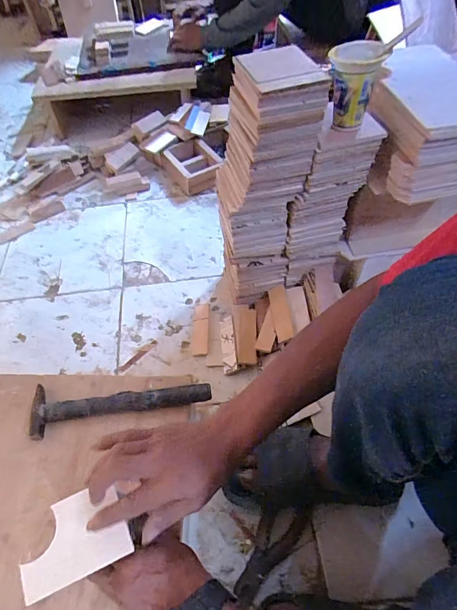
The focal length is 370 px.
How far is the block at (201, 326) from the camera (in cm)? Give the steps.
Opposite edges: (202, 303), (199, 356)
True size parallel to the image plane ≈ 10.9 cm
Size in the image = √((202 - 199)² + (356 - 303)²) = 53 px
Depth = focal length · true size / size in the image = 370 · 10.9 / 53 = 76.1 cm
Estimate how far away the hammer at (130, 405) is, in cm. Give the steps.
Opposite edges: (33, 400), (211, 399)
True size parallel to the image plane ≈ 24.7 cm
Size in the image = √((211 - 33)² + (400 - 399)²) = 178 px
Depth = focal length · true size / size in the image = 370 · 24.7 / 178 = 51.3 cm
